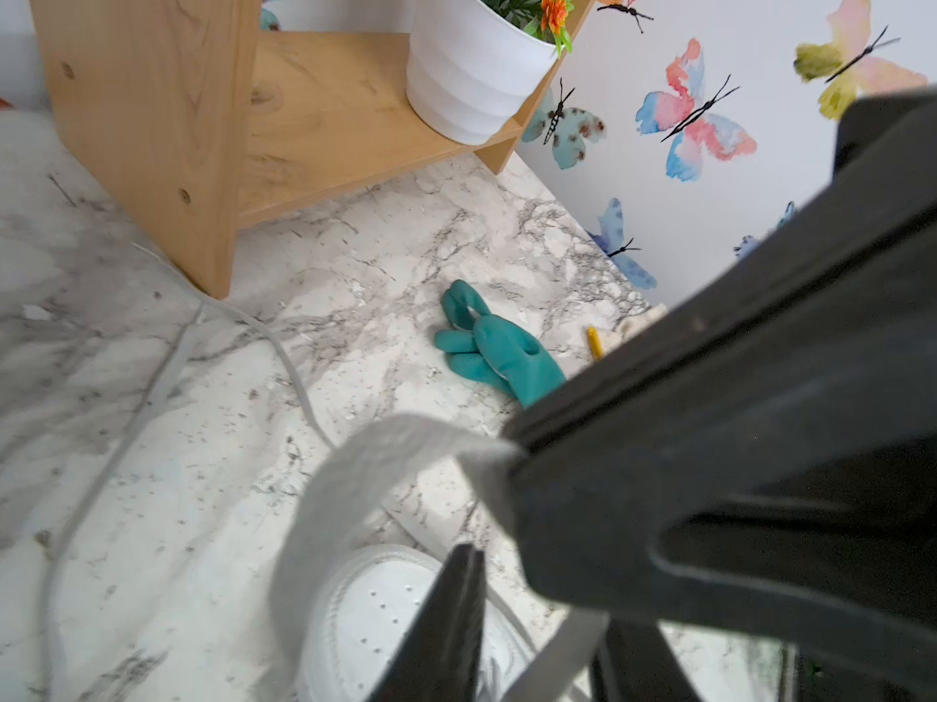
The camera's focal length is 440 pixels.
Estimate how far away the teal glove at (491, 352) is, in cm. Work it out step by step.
Real size: about 5.7 cm
Opposite edges: (470, 379), (515, 324)
Size in pixels = sqrt((515 - 470)^2 + (379 - 324)^2) = 71 px
Distance = focal length * real size / size in pixels = 440 * 5.7 / 71 = 35.3 cm
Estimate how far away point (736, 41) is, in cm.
51.5
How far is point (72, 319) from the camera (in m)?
0.251
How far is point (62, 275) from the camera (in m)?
0.260
